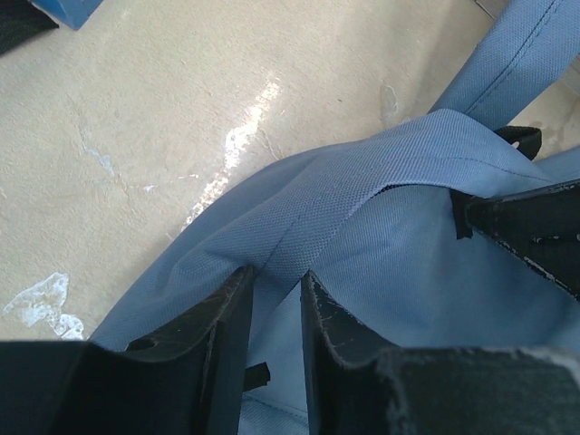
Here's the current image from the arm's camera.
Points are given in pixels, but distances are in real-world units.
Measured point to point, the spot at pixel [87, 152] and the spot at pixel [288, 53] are 0.139 metres apart.
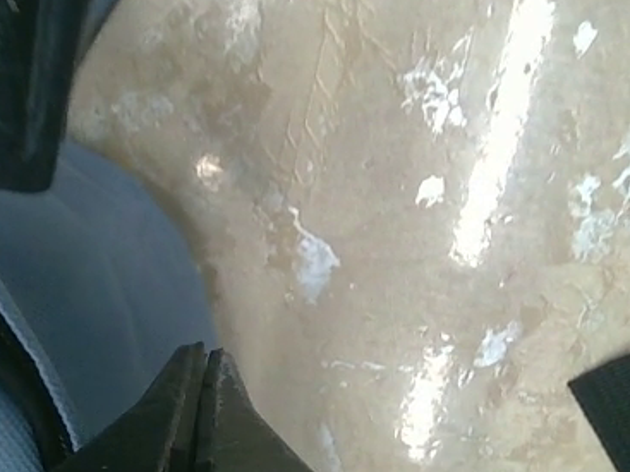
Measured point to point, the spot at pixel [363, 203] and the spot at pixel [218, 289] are 0.060 metres apart.
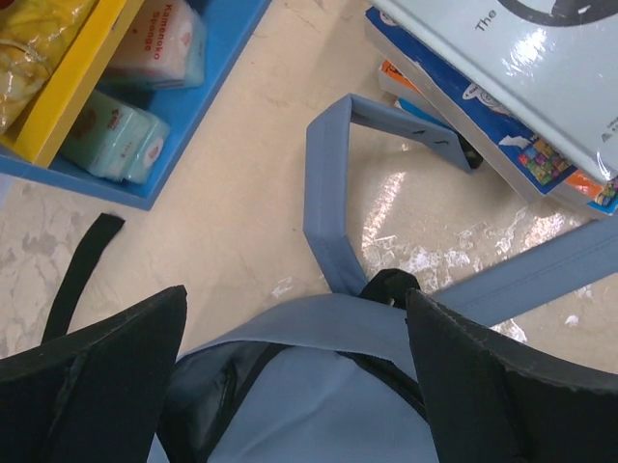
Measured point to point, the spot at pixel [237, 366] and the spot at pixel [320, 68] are 0.298 metres apart.
